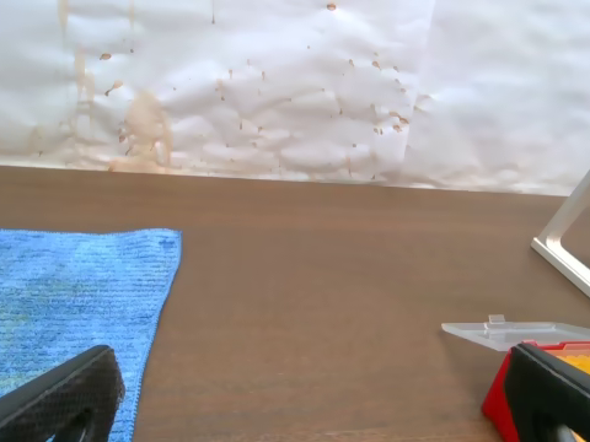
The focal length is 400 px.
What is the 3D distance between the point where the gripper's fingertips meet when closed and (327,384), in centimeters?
22.1

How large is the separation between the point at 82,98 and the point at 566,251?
680 millimetres

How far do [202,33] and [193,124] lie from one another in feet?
0.398

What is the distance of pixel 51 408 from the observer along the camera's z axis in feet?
0.254

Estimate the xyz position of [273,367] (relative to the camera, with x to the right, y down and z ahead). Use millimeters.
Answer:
(-16, 113, 307)

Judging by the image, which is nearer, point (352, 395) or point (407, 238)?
point (352, 395)

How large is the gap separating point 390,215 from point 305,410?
336 millimetres

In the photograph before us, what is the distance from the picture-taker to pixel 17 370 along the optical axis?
10.97 inches

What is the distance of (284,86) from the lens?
0.566 metres

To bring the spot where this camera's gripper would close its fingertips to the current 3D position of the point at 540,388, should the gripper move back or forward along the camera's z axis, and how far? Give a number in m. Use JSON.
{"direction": "back", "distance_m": 0.020}

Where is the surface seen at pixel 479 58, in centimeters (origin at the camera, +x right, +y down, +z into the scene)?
(27.5, -24.2, 58.5)

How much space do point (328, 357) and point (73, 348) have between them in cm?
19.6

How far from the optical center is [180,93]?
554mm

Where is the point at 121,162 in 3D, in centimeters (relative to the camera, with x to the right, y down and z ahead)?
(-25.3, -8.5, 58.6)

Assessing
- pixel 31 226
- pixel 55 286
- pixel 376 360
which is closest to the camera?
pixel 376 360

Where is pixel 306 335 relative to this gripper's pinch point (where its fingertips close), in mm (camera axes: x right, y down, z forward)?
(8, 62, 244)

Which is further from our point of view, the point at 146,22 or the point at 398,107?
the point at 398,107

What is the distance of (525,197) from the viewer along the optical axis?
672 millimetres

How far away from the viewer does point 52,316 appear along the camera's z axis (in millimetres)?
326

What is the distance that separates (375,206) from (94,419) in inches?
20.25

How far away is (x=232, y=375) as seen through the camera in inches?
11.72

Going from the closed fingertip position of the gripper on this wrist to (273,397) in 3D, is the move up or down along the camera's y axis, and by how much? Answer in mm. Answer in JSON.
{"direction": "down", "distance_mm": 90}

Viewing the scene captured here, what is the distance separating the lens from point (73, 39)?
0.509 meters

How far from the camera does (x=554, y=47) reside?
592 mm

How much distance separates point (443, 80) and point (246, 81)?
0.292 m

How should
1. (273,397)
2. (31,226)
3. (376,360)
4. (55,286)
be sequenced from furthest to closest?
(31,226), (55,286), (376,360), (273,397)

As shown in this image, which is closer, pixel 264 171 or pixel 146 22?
pixel 146 22
